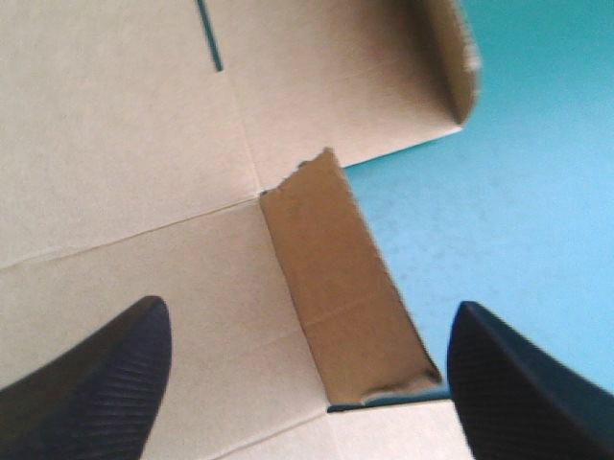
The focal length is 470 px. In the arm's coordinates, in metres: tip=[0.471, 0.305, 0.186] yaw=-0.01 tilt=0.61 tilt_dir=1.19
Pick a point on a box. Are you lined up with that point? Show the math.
Box: pixel (144, 152)
Going straight down, the gripper lands at: (253, 318)
Offset right in the picture ≈ -0.054 m
Offset up in the picture ≈ 0.074 m
Picture right, in the arm's axes = (cos(yaw), sin(yaw)) = (cos(-0.01), sin(-0.01)) = (1.000, -0.010)
Picture up, in the arm's axes = (-sin(yaw), cos(yaw)) = (0.010, 1.000)
Move = offset right × picture right + offset up × picture up = -0.054 × (1.000, -0.010) + 0.074 × (0.010, 1.000) = (-0.053, 0.075) m
Goal = tip + move = (0.471, 0.305) + (-0.053, 0.075) = (0.418, 0.380) m
Length of the move = √((-0.053)² + 0.075²) = 0.092 m
Lined up (within 0.02 m)? 0.092 ≥ 0.02, so no
